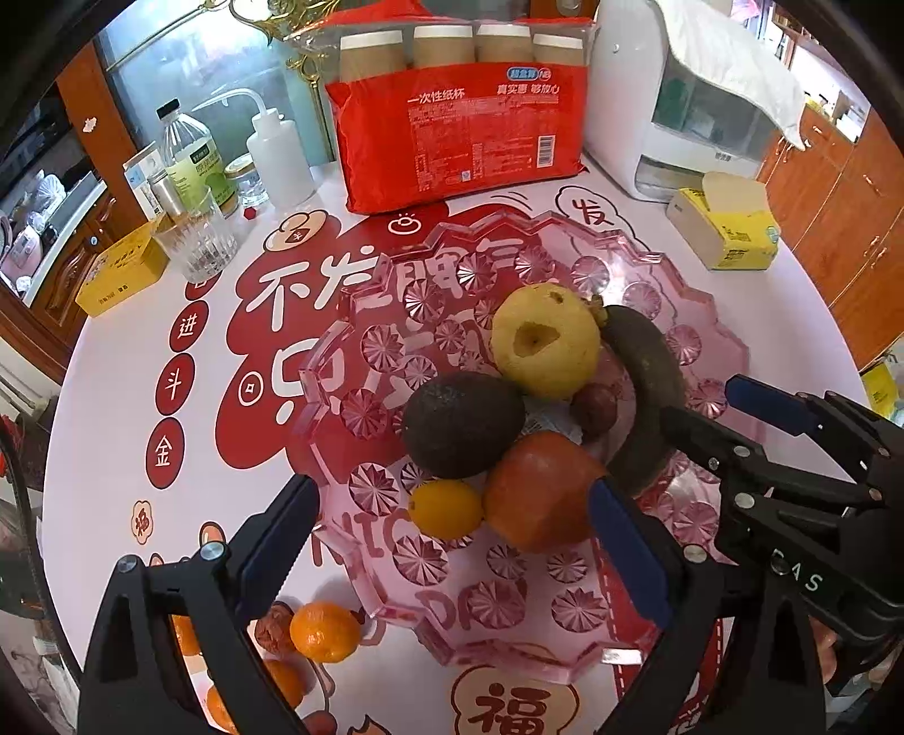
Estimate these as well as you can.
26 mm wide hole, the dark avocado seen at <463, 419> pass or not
No.
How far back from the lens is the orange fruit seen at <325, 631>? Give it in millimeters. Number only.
141
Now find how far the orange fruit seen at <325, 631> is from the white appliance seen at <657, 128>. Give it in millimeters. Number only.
502
